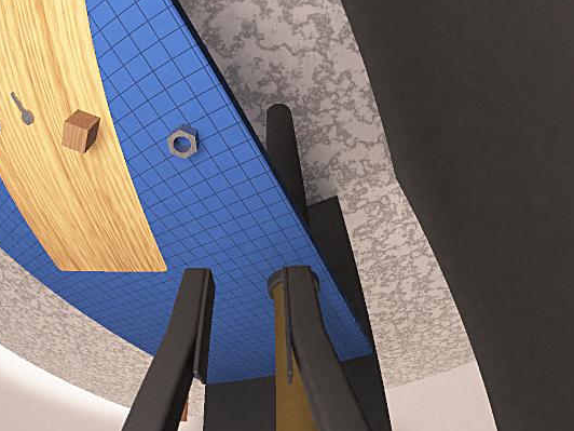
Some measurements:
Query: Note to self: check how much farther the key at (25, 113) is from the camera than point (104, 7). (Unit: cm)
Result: 5 centimeters
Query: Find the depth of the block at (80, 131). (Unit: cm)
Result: 27 centimeters
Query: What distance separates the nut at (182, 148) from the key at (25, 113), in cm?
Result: 22 centimeters
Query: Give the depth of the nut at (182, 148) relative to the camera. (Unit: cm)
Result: 33 centimeters
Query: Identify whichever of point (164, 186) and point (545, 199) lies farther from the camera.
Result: point (164, 186)
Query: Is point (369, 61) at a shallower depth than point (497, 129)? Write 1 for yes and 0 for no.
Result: 0
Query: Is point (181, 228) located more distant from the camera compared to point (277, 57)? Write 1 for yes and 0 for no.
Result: 0
